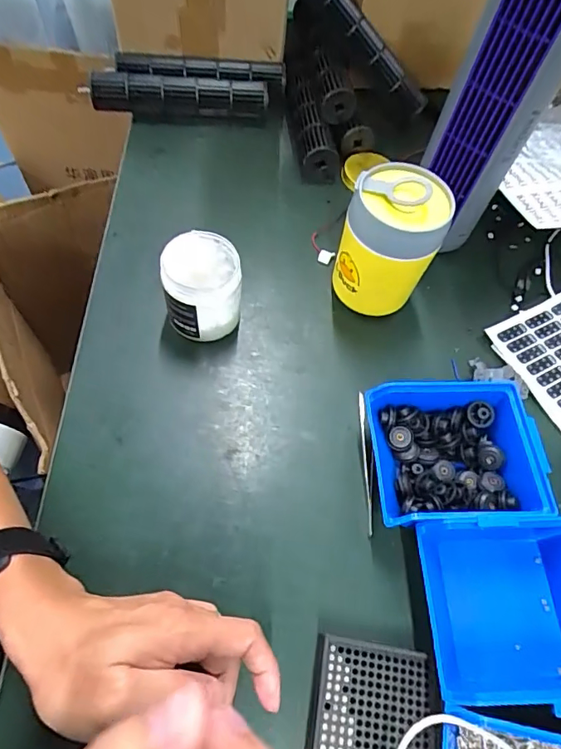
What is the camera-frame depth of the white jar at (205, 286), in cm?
46.0
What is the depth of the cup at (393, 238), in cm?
46.9
